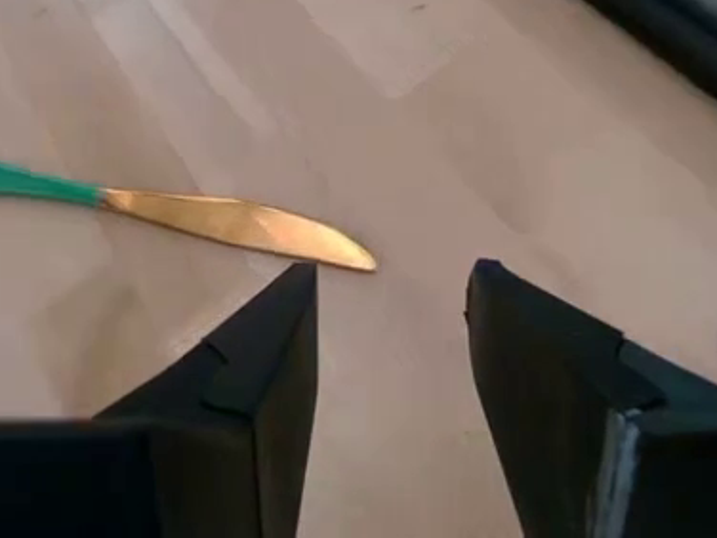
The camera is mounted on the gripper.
Query: the gold blade @ (245,224) less than 8 centimeters from the end effector fingertips
Result: No
